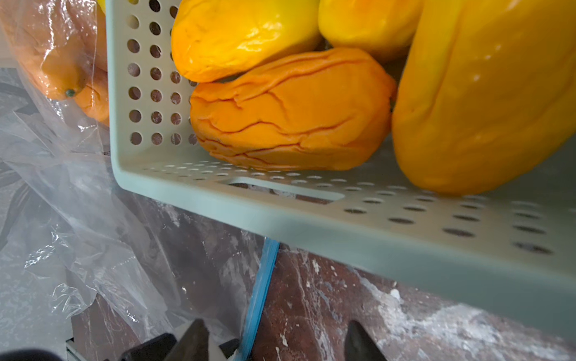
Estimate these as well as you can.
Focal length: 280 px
Query: I want to know how far the spot at (x=237, y=140) is from the camera. I need it in cm.
Result: 15.2
Query: Which is at a greater distance from the camera, the basket at pixel (x=357, y=215) or the orange mango at pixel (x=293, y=111)?
Result: orange mango
Query: Which of the spot at (x=299, y=22) and the spot at (x=69, y=51) is at the front, depth-wise?
Result: spot at (x=299, y=22)
Query: How much depth separates the spot at (x=407, y=229) from the spot at (x=370, y=285) in cm?
Result: 8.8
Query: Distance of the spot at (x=342, y=238) from the lens in cm?
Result: 8.5
